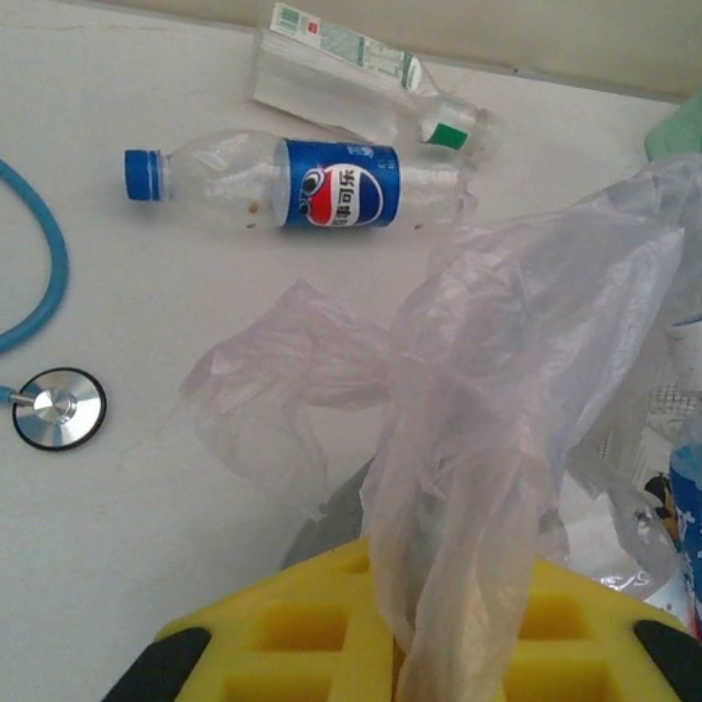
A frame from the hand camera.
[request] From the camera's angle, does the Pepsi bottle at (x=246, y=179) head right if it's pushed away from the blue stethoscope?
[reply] Yes.
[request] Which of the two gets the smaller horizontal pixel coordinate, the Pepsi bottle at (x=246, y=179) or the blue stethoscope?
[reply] The blue stethoscope.
